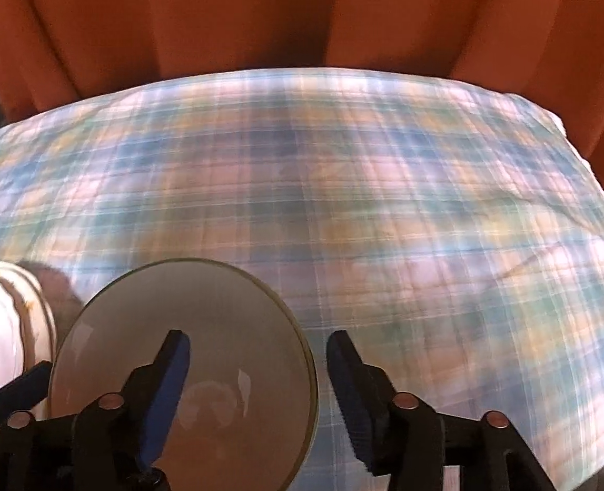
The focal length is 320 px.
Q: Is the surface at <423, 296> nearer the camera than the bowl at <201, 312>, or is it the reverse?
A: The bowl at <201, 312>.
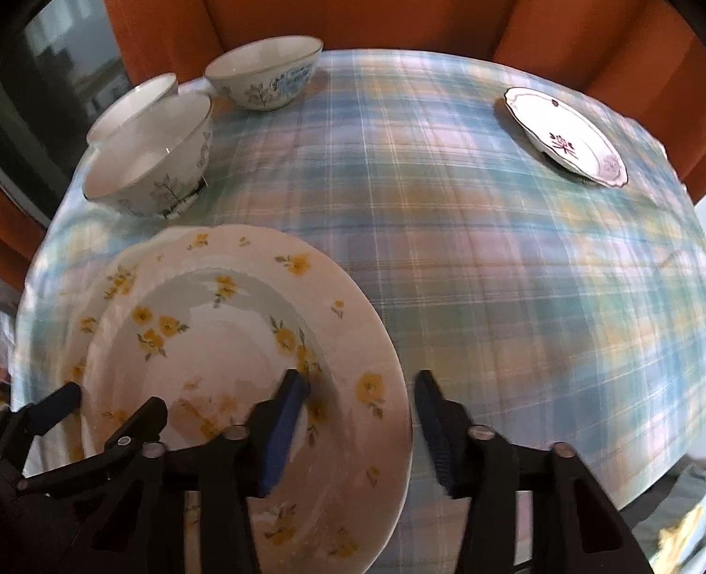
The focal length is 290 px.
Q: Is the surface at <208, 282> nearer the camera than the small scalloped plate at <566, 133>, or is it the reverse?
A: The surface at <208, 282>.
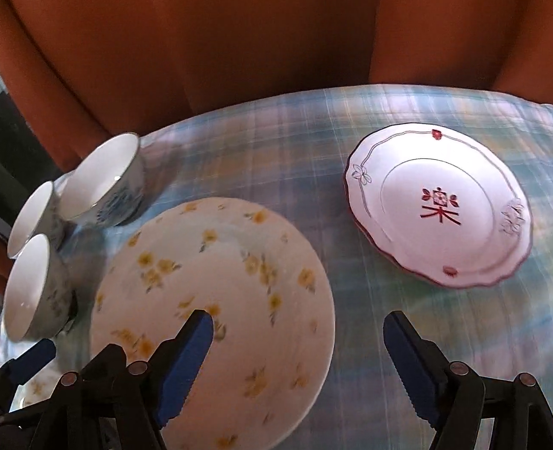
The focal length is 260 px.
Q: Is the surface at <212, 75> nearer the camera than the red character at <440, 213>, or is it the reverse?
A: The red character at <440, 213>.
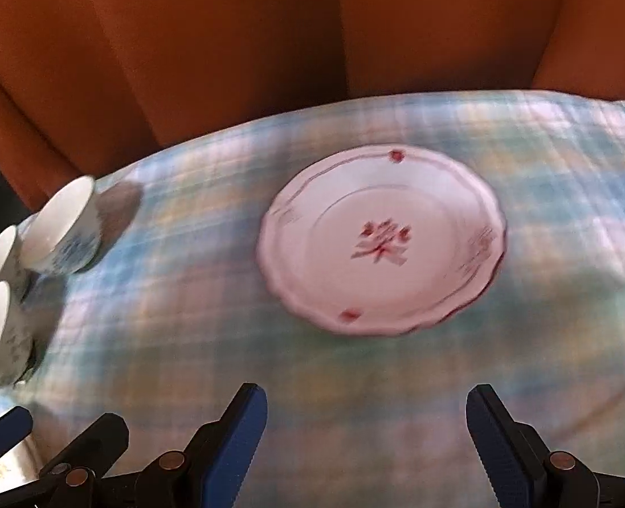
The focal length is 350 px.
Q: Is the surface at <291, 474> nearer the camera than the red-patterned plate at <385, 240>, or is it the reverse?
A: The surface at <291, 474>.
